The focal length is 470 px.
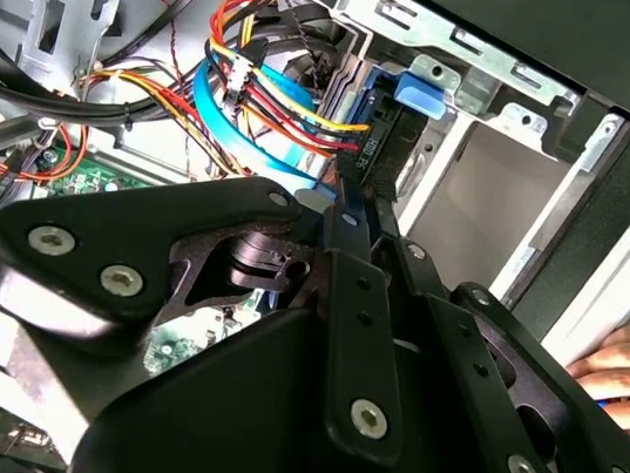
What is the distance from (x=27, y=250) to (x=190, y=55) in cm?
25.1

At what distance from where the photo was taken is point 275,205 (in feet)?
0.362

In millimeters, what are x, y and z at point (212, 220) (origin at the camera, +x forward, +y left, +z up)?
(93, 20, 3)

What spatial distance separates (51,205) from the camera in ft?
0.249

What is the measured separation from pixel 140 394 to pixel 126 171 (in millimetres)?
277

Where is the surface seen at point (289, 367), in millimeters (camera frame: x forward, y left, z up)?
(77, 4, -22)

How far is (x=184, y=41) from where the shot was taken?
0.284 meters

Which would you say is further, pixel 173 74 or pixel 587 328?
pixel 587 328

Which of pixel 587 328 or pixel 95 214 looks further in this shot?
pixel 587 328

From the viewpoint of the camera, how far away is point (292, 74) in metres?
0.275

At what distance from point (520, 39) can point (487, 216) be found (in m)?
0.115

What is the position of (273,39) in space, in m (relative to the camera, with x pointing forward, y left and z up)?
(0.225, 0.020, 0.097)

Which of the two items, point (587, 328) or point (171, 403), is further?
point (587, 328)

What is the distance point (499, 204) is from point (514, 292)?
68 mm

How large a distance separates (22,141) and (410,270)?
0.261 metres

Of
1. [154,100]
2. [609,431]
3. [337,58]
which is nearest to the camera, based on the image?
[609,431]

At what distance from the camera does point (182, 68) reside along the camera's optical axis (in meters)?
0.289

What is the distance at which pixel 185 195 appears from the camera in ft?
0.313

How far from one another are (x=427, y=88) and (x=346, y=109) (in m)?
0.029

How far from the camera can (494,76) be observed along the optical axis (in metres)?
0.151

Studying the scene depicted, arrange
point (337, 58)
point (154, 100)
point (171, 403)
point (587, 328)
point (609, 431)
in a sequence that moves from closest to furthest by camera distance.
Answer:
1. point (171, 403)
2. point (609, 431)
3. point (154, 100)
4. point (337, 58)
5. point (587, 328)

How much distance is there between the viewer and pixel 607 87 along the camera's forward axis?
13.7 cm

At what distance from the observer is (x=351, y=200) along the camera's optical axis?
13.6 centimetres
